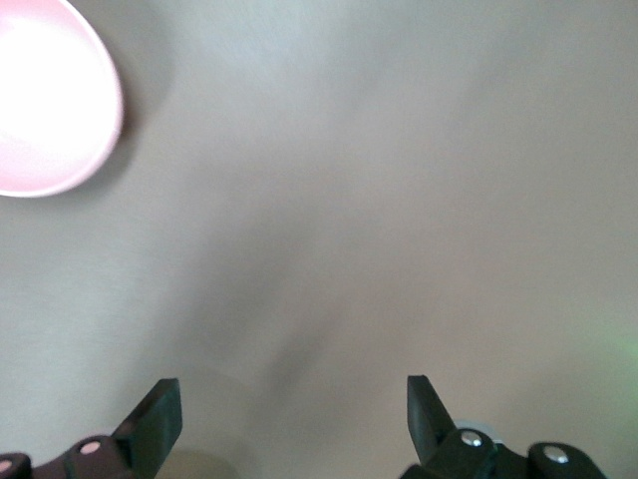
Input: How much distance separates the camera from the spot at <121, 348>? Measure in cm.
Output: 35.4 centimeters
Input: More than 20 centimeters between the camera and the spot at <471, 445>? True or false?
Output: false
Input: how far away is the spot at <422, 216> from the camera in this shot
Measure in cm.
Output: 35.3 centimeters
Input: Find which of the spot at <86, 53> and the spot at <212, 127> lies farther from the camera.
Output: the spot at <212, 127>
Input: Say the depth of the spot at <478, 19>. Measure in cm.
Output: 30.6 centimeters
